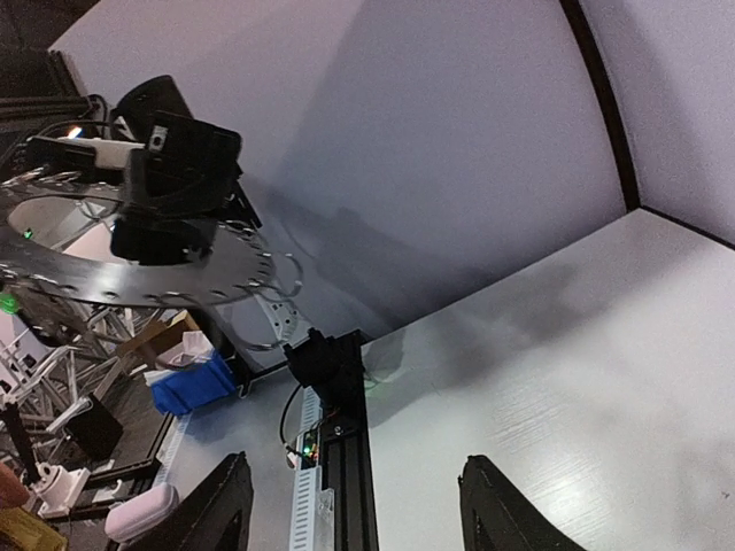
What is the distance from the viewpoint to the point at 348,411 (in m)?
0.642

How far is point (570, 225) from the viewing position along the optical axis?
2.644 feet

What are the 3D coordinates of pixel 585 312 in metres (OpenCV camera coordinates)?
(0.371, 0.059, 0.568)

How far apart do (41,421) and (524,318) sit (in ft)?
13.099

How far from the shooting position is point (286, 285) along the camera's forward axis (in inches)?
31.78

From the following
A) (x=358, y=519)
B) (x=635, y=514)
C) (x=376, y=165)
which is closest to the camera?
(x=635, y=514)

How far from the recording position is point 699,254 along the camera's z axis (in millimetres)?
509

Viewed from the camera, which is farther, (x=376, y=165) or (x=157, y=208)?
(x=376, y=165)

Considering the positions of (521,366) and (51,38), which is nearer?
(521,366)

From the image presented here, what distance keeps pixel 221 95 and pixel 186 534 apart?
0.755 meters

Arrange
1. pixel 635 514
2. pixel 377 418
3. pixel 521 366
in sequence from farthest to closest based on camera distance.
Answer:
pixel 377 418, pixel 521 366, pixel 635 514

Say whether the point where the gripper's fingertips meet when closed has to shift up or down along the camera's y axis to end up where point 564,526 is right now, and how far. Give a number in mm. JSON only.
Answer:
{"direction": "down", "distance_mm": 205}

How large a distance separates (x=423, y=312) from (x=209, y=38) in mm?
719

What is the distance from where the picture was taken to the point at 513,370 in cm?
54.8

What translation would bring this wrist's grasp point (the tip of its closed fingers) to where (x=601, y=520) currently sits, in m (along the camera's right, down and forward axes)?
(0.246, 0.195, 0.198)

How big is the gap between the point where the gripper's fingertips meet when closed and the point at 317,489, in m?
0.501

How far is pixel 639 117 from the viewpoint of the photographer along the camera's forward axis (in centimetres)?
63.6

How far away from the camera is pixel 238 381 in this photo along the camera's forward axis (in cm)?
88.6

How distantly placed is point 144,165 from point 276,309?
1.355ft

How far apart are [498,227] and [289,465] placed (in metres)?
0.617

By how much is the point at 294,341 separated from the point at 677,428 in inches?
21.13

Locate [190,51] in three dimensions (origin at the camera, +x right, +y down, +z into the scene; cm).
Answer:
(-32.2, -43.3, 62.5)

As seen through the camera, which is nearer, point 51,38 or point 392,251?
point 392,251

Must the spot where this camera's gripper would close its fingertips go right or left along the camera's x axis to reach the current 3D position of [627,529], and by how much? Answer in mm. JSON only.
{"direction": "right", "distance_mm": 264}

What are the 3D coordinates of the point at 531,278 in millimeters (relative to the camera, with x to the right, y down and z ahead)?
(344, 4, 729)

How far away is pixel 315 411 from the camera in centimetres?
68.5

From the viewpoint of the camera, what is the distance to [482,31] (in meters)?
0.650
